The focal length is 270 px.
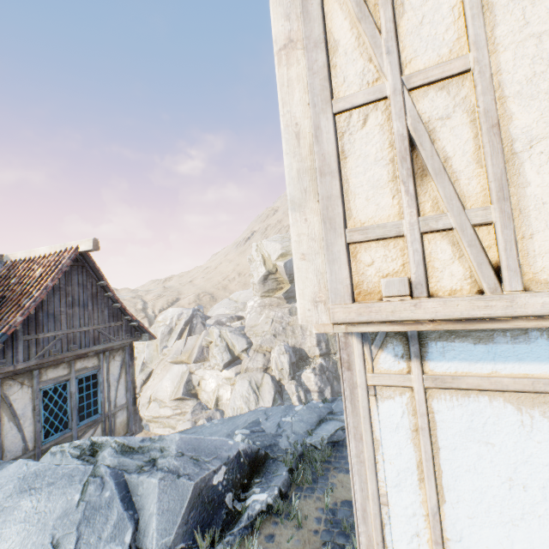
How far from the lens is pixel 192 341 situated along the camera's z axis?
34.4 m

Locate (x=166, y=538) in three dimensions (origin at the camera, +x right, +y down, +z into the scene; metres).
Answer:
(-1.64, 4.01, 4.18)

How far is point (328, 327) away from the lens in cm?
194

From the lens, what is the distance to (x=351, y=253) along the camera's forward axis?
1.84 metres

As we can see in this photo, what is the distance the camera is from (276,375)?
28781 mm

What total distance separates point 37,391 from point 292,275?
31.5 meters

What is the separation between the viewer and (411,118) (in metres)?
1.69

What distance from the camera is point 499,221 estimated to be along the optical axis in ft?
4.94

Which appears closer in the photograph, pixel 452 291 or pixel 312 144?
pixel 452 291

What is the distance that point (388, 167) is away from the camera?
69.6 inches

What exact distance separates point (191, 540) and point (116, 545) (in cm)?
113

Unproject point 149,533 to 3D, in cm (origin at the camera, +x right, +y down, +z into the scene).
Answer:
(-190, 393, 417)

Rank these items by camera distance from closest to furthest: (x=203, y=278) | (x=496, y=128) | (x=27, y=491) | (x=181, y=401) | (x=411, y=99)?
(x=496, y=128) → (x=411, y=99) → (x=27, y=491) → (x=181, y=401) → (x=203, y=278)

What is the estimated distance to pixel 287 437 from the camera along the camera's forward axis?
7668mm

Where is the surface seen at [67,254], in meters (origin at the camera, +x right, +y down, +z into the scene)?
(-5.52, -0.54, 7.31)

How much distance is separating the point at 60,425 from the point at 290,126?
8.89 m

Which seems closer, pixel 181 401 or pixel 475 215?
pixel 475 215

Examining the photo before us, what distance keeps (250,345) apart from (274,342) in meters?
2.94

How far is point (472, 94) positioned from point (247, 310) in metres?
37.4

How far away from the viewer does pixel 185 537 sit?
4383 mm

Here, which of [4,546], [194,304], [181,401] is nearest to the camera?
[4,546]

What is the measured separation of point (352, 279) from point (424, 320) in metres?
0.48

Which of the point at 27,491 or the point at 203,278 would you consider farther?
the point at 203,278
